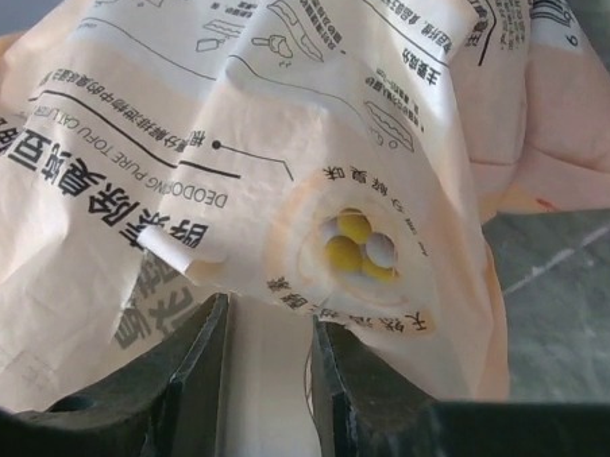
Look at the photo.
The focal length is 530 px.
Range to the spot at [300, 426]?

~123 mm

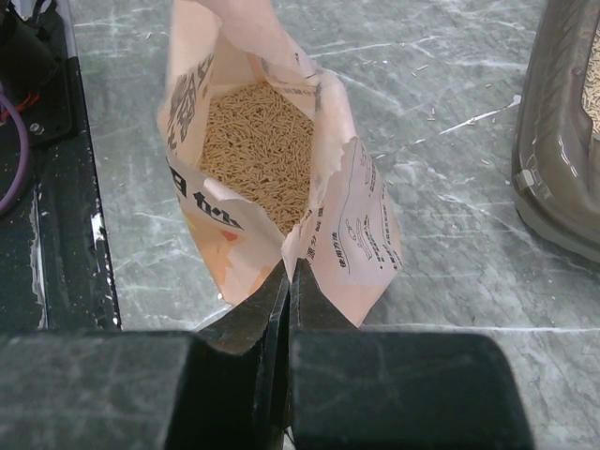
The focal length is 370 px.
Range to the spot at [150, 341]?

~34 mm

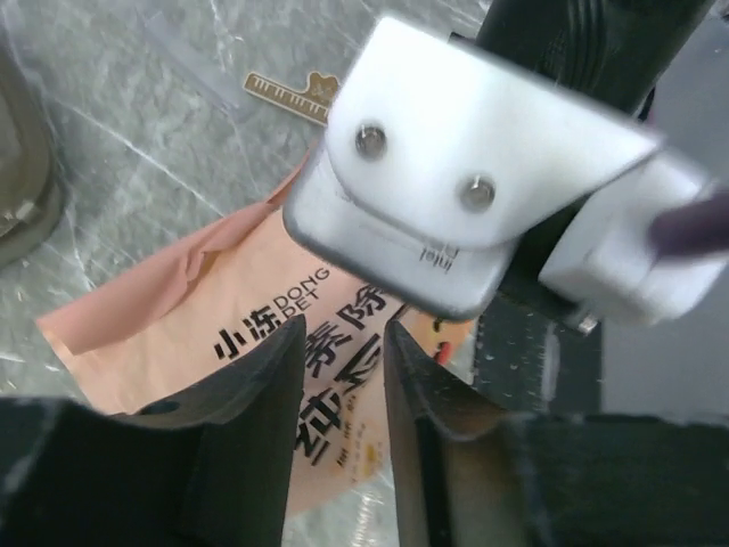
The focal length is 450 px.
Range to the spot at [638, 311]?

~61 mm

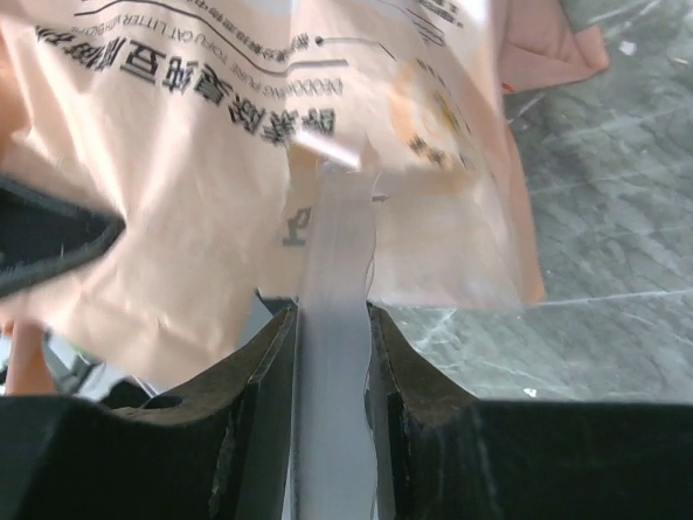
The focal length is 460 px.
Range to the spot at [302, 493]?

~118 mm

